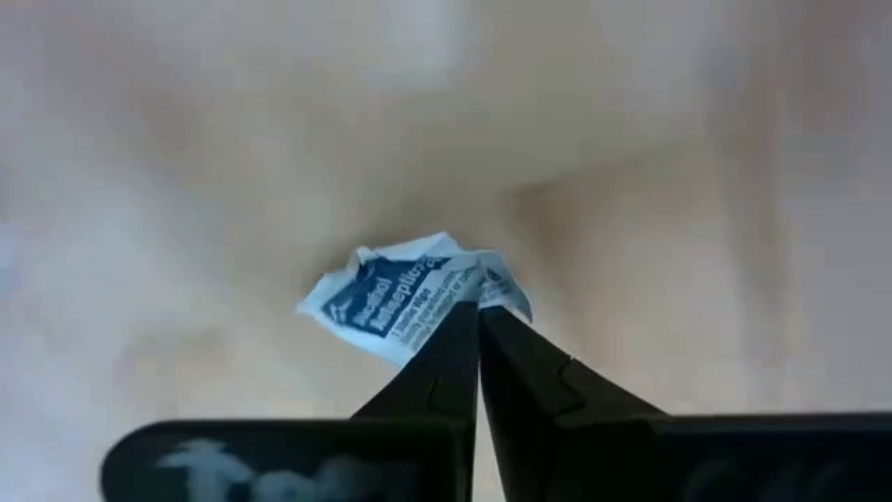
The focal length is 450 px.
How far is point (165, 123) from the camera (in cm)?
9.7
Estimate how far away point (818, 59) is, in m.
0.079
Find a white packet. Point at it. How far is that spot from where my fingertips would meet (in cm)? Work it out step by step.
Where the fingertips would meet: pixel (489, 328), depth: about 10.9 cm
White packet: pixel (382, 301), depth: about 11.3 cm
Forward = object depth - fingertip depth = 11.3 - 10.9 = 0.4 cm
Right of the fingertips: about -2.6 cm
Down from the fingertips: about -0.6 cm
Straight-line distance = sqrt(forward^2 + right^2 + down^2) = sqrt(0.4^2 + (-2.6)^2 + (-0.6)^2) = 2.7 cm
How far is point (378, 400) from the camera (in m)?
0.063
